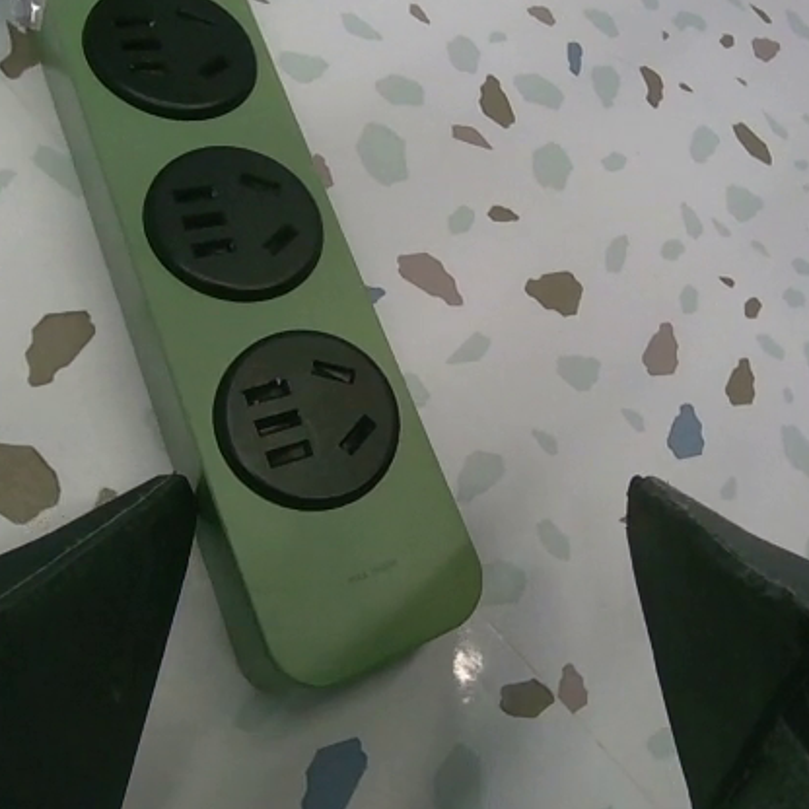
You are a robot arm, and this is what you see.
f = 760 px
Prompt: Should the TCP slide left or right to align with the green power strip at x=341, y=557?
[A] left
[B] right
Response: A

